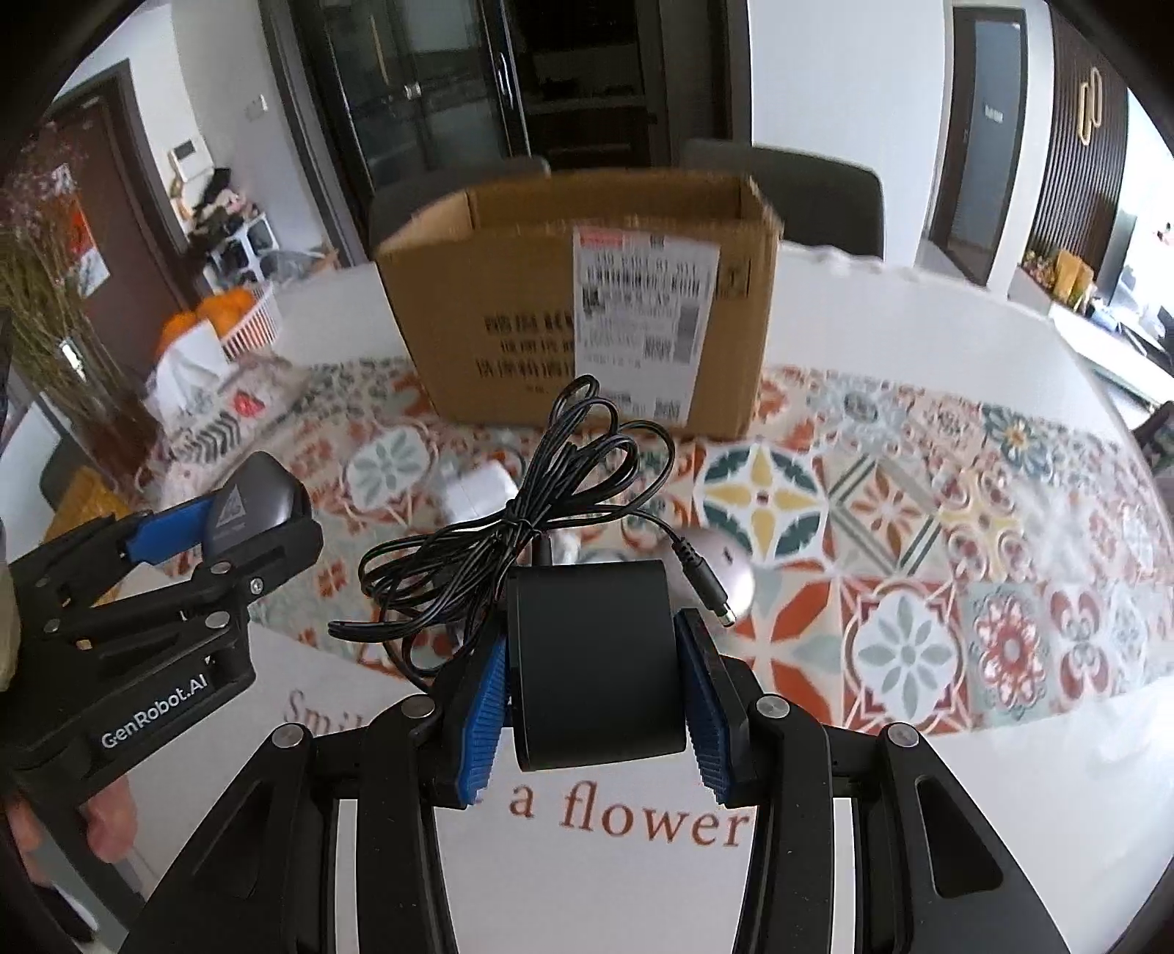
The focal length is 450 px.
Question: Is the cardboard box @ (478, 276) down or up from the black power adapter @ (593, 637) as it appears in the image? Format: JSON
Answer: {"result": "up"}

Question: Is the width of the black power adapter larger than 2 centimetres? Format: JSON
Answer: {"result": true}

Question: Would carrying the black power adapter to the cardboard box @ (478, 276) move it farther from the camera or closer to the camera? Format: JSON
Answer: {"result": "farther"}

